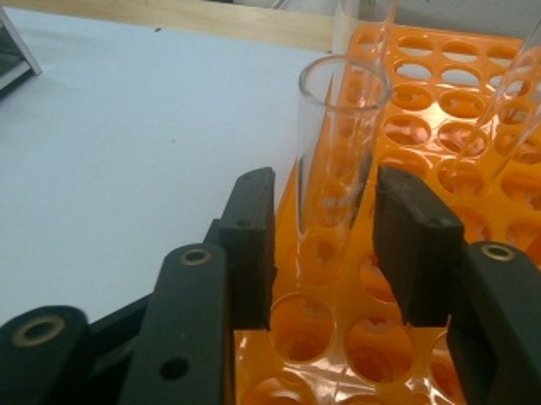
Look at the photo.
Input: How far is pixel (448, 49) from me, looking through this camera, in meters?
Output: Depth: 0.190 m.
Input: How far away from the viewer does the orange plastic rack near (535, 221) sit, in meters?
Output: Estimated at 0.116 m.
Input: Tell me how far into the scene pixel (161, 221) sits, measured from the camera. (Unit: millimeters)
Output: Roughly 190 mm from the viewpoint.
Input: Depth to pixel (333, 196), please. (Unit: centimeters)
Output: About 8.4 cm.
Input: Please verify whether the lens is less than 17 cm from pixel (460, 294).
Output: Yes
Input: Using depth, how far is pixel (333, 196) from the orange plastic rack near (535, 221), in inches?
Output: Roughly 3.2 in in a straight line.
